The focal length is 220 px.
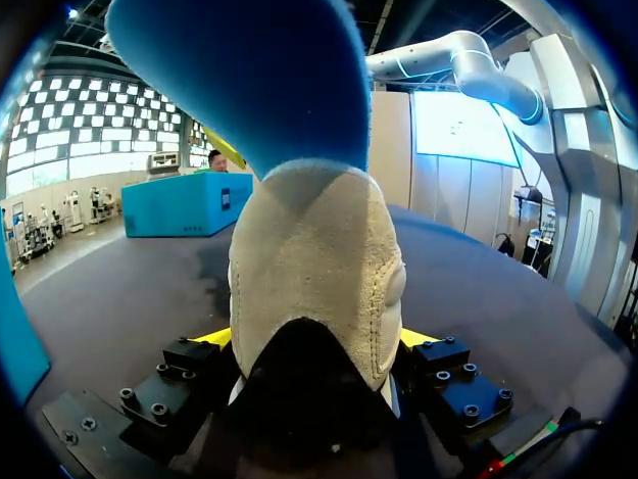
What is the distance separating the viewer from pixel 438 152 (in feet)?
5.33

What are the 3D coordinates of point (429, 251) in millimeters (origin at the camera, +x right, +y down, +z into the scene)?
(202, 21, 358)

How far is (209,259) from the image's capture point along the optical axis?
0.31 metres

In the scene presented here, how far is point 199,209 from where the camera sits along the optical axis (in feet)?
1.35

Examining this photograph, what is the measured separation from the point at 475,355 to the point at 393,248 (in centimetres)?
13.3

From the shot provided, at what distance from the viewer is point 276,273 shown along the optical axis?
7.4 cm

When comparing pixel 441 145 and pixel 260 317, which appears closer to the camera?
pixel 260 317

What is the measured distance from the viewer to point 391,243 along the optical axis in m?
0.08

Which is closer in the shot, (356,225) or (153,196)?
(356,225)

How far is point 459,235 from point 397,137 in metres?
1.88

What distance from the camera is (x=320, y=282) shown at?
0.07 metres

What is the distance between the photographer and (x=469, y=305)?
0.609 feet

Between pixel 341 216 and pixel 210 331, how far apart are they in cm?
15.1

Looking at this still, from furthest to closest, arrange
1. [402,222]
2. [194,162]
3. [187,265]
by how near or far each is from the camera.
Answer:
[194,162] → [402,222] → [187,265]

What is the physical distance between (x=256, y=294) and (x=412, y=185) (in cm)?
231.4

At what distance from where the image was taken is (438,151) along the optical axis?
162.3cm

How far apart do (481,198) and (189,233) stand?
277.9 cm

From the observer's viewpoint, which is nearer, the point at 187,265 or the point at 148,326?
the point at 148,326

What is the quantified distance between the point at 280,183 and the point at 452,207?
259.7 cm

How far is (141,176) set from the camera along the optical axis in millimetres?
3437

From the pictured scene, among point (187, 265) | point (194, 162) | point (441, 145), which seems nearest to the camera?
point (187, 265)

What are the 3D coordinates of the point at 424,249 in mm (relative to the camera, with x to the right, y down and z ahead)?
(195, 18, 367)

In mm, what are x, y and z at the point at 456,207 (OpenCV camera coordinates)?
(1595, -378, 2119)
